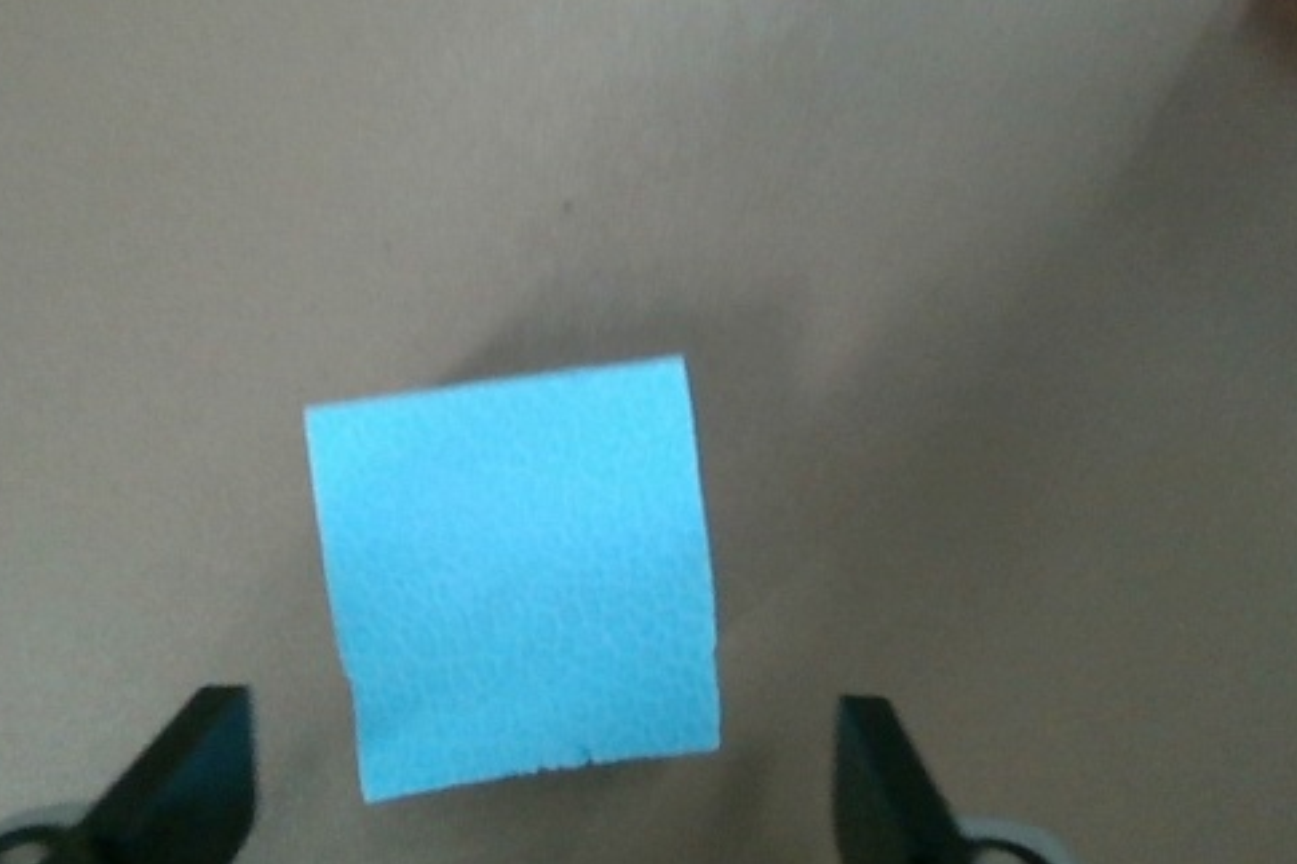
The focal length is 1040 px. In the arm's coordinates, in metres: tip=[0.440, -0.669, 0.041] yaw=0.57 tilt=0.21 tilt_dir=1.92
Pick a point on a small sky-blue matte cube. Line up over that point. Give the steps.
Small sky-blue matte cube: pixel (514, 536)
Going straight down, the gripper lands at: (545, 756)
Gap right in the picture ≈ -0.005 m
Gap up in the picture ≈ 0.035 m
Picture right, in the arm's axes = (cos(yaw), sin(yaw)) = (cos(0.57), sin(0.57)) = (0.842, 0.540)
Picture up, in the arm's axes = (-sin(yaw), cos(yaw)) = (-0.540, 0.842)
Move = gap right · picture right + gap up · picture up = -0.005 · (0.842, 0.540) + 0.035 · (-0.540, 0.842) = (-0.023, 0.027) m
Target = tip + move = (0.440, -0.669) + (-0.023, 0.027) = (0.417, -0.642) m
Distance to move = √((-0.023)² + 0.027²) = 0.035 m
Already lined up (within 0.02 m)? 0.035 ≥ 0.02, so no
